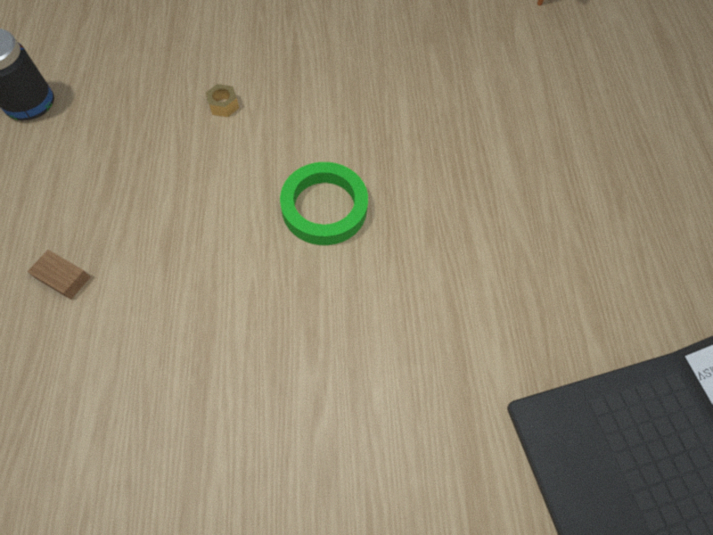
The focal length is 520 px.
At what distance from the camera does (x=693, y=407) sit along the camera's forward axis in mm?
561

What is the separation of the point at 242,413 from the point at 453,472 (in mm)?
227

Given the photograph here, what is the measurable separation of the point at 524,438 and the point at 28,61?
2.433 feet

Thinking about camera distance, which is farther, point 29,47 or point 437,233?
point 29,47

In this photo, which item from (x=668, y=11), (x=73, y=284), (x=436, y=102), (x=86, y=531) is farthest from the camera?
(x=668, y=11)

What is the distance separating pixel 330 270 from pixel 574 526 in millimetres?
367

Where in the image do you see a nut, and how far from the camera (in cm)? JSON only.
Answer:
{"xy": [221, 94], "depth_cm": 73.0}

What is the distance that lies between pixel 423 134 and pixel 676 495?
512 mm

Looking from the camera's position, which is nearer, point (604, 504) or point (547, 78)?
point (604, 504)

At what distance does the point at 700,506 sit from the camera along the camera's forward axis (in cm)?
51.7

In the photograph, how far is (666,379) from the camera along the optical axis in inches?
22.55

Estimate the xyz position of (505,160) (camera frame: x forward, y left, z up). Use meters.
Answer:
(0.710, -0.203, 0.146)

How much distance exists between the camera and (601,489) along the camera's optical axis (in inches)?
20.52

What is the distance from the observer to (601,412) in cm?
55.3

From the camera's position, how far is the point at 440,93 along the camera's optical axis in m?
0.759

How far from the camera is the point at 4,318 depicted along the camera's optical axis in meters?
0.587

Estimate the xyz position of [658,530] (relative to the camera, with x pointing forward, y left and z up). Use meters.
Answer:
(0.507, -0.293, -0.256)

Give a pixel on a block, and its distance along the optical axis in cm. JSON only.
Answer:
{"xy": [59, 274], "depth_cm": 59.2}

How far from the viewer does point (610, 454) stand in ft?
1.759
